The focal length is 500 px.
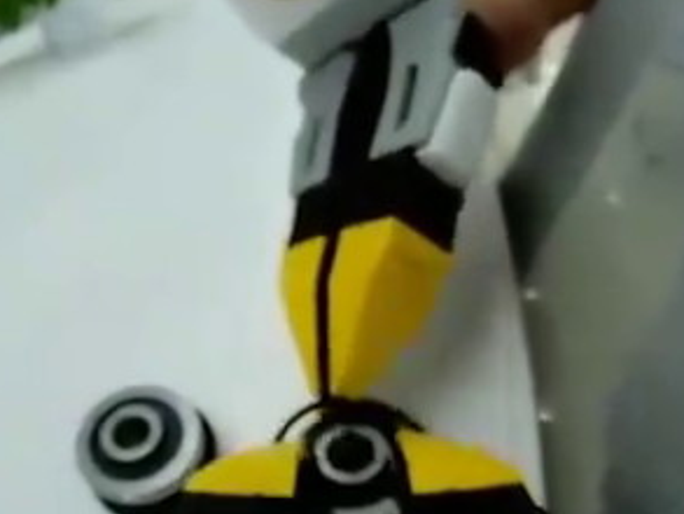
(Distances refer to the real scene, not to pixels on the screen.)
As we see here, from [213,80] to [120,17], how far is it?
24.84 inches

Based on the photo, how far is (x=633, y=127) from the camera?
0.19 metres

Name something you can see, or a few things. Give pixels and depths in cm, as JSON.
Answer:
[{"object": "metal wheel", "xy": [351, 461], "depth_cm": 12.9}]

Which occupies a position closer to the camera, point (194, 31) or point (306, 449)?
point (306, 449)

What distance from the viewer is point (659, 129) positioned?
0.560 feet

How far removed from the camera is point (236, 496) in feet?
0.28

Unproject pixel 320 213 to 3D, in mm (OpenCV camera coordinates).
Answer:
(-7, -14, 156)

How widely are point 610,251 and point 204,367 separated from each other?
0.17 meters

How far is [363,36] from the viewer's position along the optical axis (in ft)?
0.56

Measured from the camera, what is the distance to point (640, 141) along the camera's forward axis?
0.18 m

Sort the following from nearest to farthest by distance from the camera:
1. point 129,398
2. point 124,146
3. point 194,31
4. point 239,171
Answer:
point 129,398
point 239,171
point 124,146
point 194,31

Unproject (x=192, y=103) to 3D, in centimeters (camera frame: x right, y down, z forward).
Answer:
(-12.9, -13.0, 39.9)

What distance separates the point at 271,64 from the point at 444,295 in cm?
35.9

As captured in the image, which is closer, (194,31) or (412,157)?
(412,157)

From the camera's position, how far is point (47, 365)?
18.0 centimetres

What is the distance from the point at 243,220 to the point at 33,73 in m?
0.58

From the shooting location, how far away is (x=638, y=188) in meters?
0.18

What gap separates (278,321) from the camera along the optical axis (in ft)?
0.65
